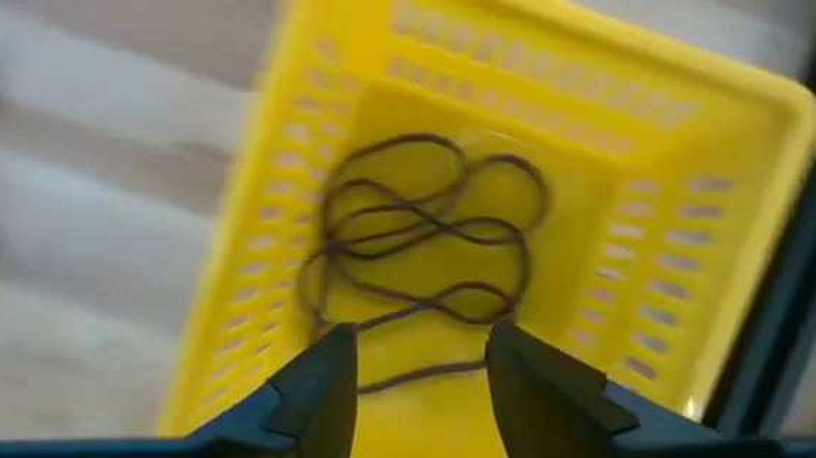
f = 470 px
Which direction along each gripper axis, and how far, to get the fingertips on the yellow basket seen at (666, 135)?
Right 0.064 meters; up 0.043 meters; forward 0.032 meters.
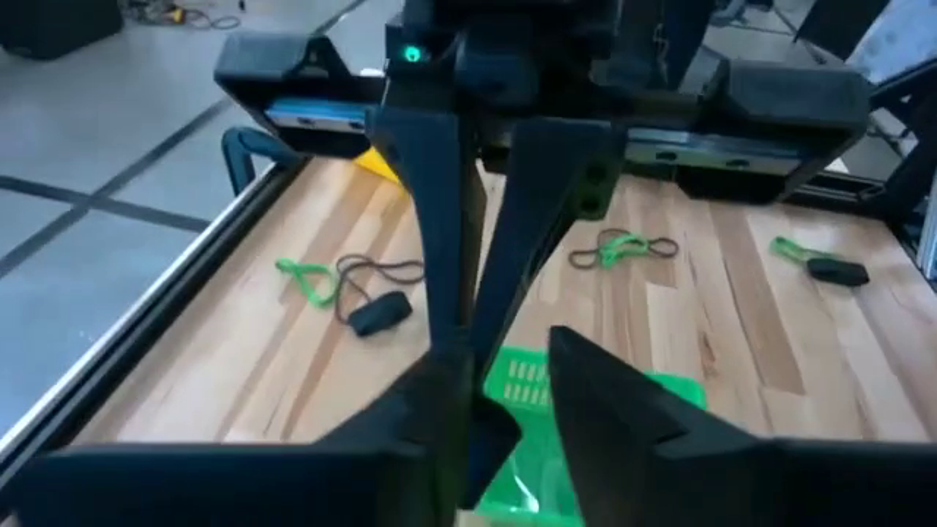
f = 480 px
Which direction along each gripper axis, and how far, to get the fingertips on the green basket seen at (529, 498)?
Right 0.028 meters; down 0.198 meters; forward 0.149 meters.
